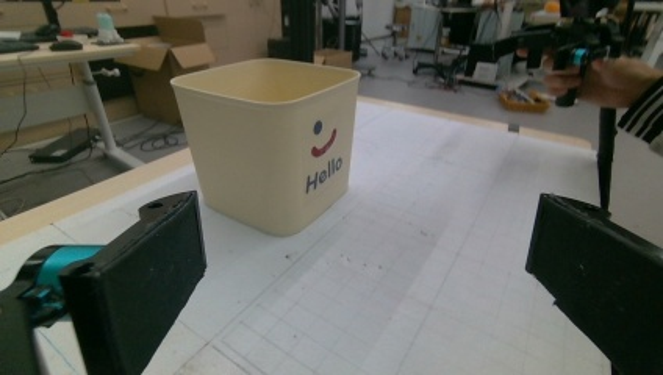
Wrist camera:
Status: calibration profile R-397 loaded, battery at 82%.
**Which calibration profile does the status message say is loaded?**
R-397

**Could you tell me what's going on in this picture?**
A cream bin with a smiley design and the word "Hello" stands on a white tabletop between two black gripper fingers, in a cluttered workshop or lab where someone's hand is holding a device at the right.

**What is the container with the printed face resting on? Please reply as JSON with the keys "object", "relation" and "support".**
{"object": "container with the printed face", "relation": "on", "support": "white table surface"}

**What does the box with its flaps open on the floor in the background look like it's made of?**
It looks like it's made of brown cardboard.

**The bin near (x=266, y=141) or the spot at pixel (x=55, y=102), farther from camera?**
spot at pixel (x=55, y=102)

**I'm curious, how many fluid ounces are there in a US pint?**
16 fluid ounces

